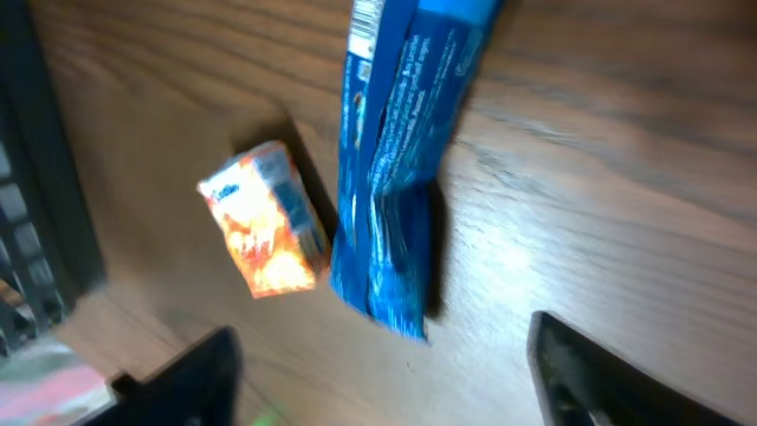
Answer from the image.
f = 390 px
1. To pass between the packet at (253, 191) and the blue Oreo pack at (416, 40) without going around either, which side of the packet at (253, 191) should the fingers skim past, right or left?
right
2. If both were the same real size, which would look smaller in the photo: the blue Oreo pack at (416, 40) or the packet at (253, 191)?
the packet
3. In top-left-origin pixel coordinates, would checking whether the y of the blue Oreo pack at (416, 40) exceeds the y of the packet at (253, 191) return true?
no
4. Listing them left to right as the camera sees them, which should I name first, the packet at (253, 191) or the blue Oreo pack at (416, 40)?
the packet
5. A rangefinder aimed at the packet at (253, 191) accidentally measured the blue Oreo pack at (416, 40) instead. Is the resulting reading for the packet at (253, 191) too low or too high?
too low
